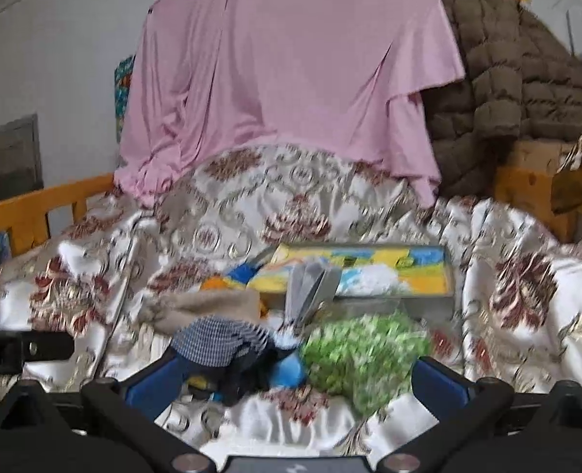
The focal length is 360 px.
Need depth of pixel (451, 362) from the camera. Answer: 0.337 metres.
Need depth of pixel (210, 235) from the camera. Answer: 0.751 metres.
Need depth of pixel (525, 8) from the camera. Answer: 0.793 metres.
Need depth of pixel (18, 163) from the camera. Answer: 1.376 metres.
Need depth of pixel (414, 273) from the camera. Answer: 0.582 metres.
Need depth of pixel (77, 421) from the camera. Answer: 0.072 metres.
